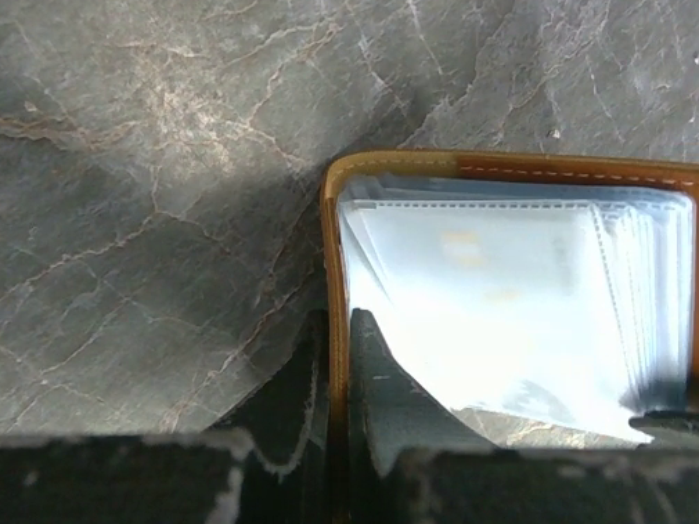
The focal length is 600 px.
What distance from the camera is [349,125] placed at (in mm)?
138

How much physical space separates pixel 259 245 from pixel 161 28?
0.169 feet

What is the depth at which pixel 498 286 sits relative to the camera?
5.40 inches

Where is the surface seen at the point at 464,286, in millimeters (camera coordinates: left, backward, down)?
(-27, -140, 6)

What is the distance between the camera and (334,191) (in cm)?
13.7

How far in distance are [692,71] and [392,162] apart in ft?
0.467

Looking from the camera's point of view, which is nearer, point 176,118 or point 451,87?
point 176,118

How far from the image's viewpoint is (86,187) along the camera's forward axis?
111mm

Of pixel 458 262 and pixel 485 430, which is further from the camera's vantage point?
pixel 485 430

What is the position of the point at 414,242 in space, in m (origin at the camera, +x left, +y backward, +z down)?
(-0.014, -0.133, -0.004)

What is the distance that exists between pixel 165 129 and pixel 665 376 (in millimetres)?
128

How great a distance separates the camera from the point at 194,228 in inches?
5.02

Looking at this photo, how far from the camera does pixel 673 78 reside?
20.3 cm

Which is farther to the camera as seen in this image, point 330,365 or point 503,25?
point 503,25

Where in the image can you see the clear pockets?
(514, 286)

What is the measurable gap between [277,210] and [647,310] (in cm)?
8.5

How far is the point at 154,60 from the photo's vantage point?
108 millimetres

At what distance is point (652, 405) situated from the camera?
15.4 centimetres
